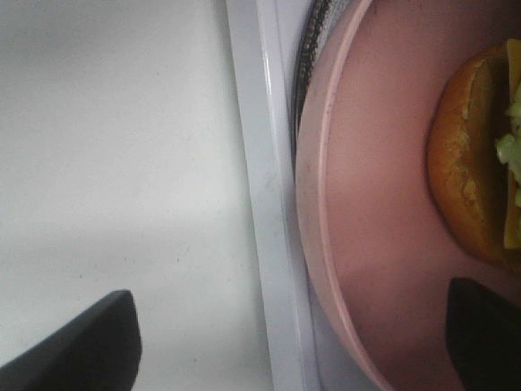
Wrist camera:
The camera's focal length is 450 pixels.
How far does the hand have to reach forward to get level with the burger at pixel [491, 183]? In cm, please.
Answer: Around 7.1cm to go.
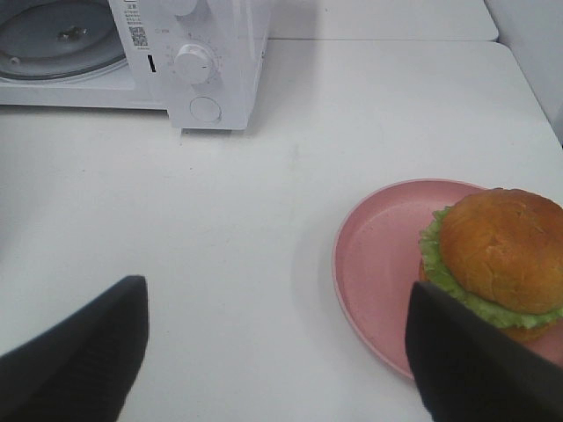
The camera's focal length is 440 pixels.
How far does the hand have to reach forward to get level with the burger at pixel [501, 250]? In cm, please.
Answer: Around 13.2cm to go.
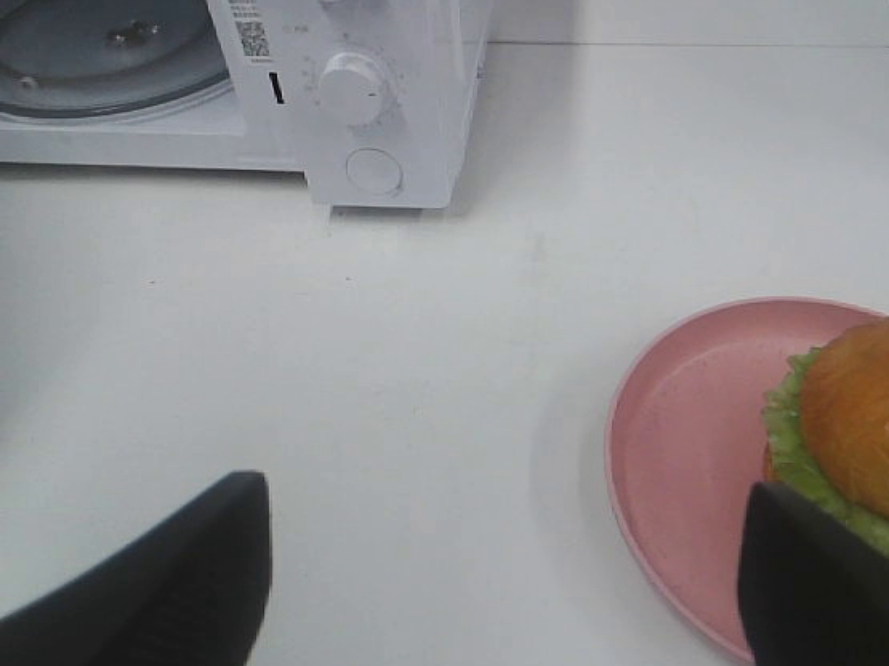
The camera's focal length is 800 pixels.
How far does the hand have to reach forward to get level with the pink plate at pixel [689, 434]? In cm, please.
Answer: Around 24.9cm to go.
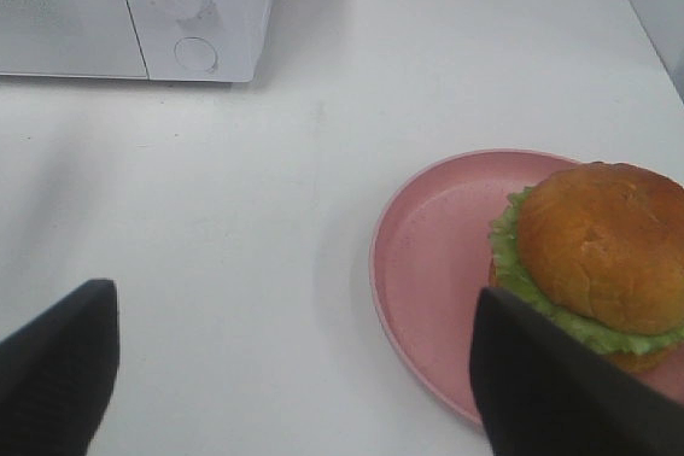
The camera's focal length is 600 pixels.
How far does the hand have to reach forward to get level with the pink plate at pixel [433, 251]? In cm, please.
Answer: Around 24.9cm to go.
